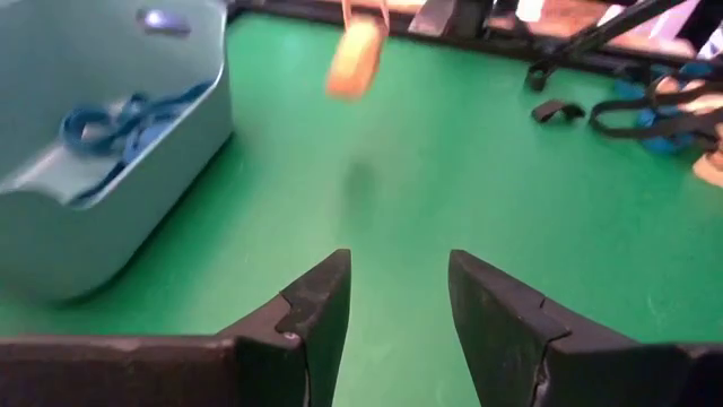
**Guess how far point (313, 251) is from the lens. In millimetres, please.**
294 millimetres from the camera.

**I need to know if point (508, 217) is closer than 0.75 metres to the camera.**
yep

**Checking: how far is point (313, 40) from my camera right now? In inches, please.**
Depth: 21.1 inches.

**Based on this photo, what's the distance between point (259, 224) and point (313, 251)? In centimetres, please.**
Somewhere around 5.5 centimetres.

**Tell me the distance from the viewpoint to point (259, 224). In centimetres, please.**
31.1 centimetres or so.

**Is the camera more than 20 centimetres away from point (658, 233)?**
yep

